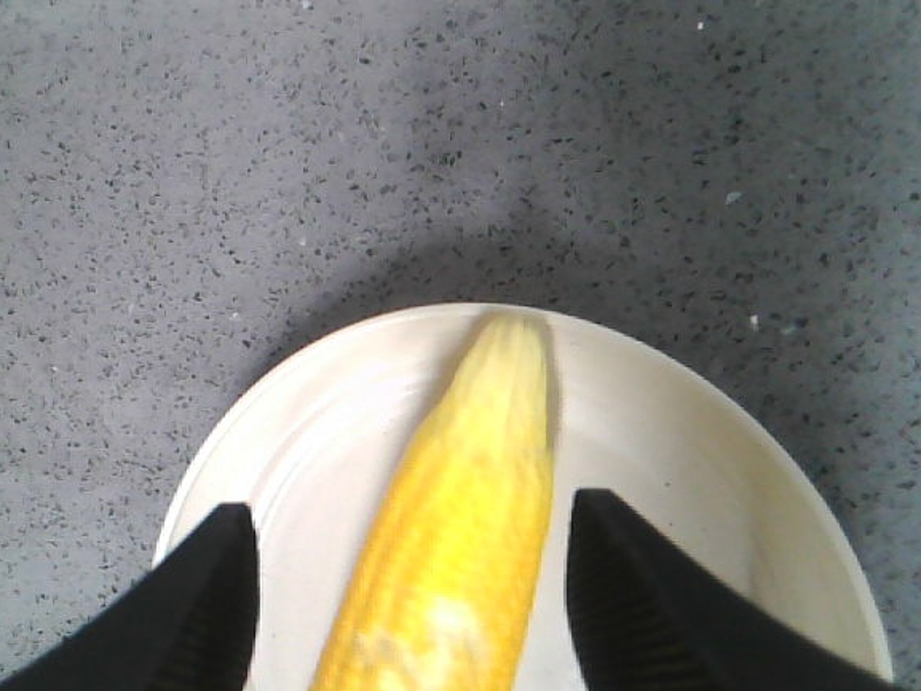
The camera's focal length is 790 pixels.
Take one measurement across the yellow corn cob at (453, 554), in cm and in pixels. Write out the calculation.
Actual span: about 4.1 cm
Opposite edges: (371, 530), (535, 579)
Span in the image = sqrt((535 - 371)^2 + (579 - 530)^2) = 171 px
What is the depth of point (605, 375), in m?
0.193
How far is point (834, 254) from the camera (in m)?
0.199
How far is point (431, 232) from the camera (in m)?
0.230
